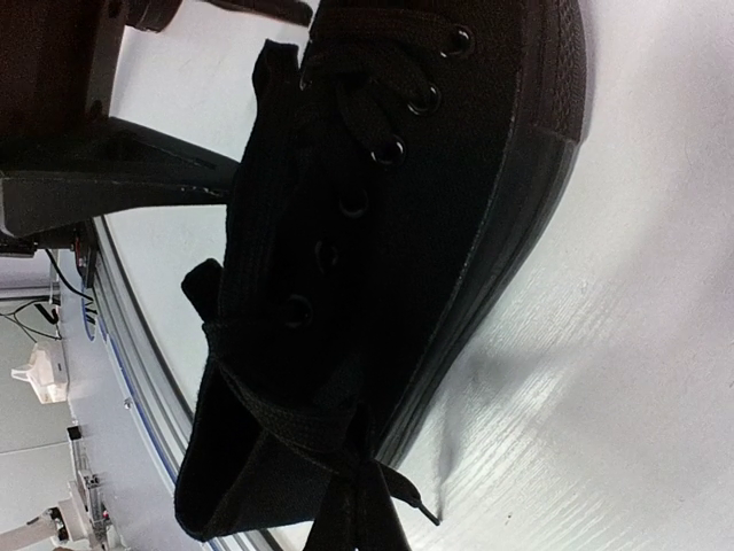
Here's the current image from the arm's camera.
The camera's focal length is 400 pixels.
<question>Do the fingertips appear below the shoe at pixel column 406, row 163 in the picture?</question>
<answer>Yes.</answer>
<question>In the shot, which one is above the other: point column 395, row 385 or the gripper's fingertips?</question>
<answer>In the shot, point column 395, row 385 is above the gripper's fingertips.</answer>
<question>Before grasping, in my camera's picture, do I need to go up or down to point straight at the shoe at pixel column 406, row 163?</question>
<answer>Head up to aim at the shoe at pixel column 406, row 163.</answer>
